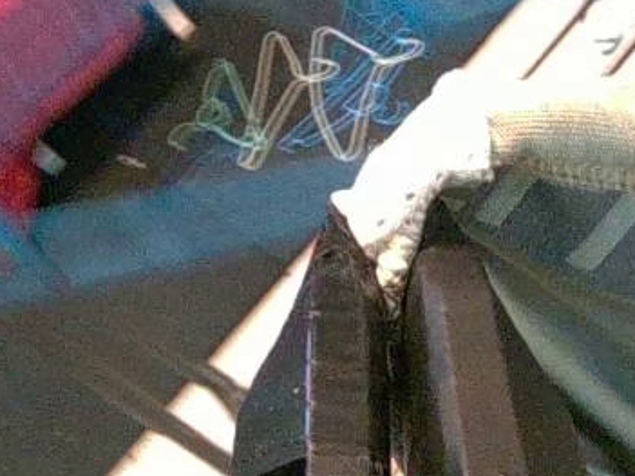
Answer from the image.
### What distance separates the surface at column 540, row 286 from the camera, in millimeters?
105 mm

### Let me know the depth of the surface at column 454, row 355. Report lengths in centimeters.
7.2 cm

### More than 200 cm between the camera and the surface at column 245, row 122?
No

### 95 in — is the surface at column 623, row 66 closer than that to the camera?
Yes

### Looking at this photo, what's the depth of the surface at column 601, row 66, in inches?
42.2 in

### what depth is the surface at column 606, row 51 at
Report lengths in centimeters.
107.5 cm

